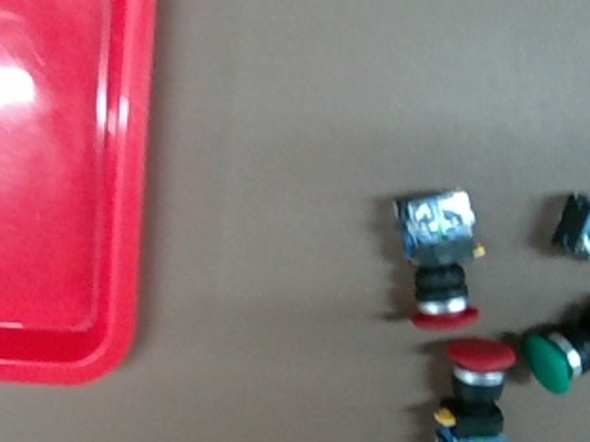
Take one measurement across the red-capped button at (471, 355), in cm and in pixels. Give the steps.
Physical size ≈ 3.8 cm
Endpoints: (448, 355), (515, 355)
Size in the image = 515 − 448 = 67 px
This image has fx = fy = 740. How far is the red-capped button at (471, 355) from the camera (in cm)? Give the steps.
Distance from the camera = focal length × physical size ÷ size in the image = 740 × 3.8 ÷ 67 = 42.0 cm
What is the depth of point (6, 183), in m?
0.42
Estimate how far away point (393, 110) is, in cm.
41.8
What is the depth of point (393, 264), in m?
0.44
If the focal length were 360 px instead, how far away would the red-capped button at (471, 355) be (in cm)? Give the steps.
Distance from the camera = focal length × physical size ÷ size in the image = 360 × 3.8 ÷ 67 = 20.4 cm
